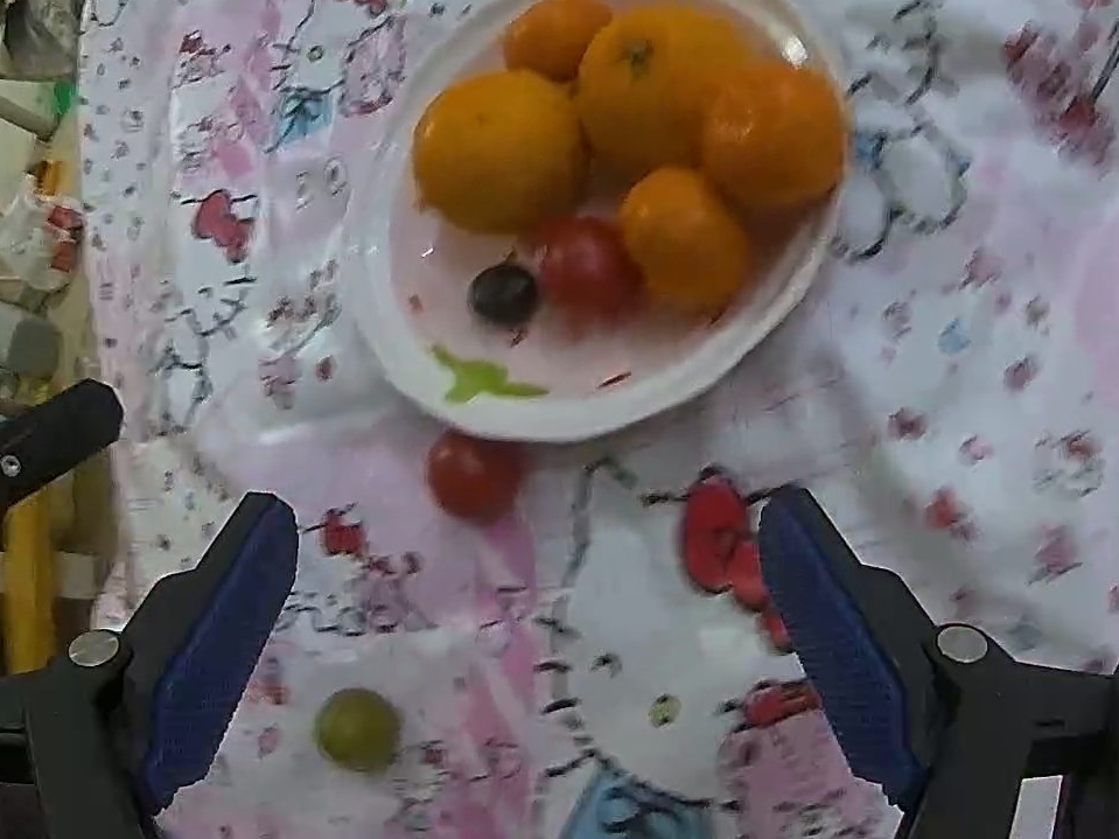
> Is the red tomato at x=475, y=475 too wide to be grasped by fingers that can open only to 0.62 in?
Yes.
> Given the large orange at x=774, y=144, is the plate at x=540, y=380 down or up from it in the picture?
Down.
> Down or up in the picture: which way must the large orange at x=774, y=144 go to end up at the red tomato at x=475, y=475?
Down.
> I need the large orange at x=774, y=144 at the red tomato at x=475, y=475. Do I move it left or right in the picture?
Left.
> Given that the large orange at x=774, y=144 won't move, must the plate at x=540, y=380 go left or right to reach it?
Right.
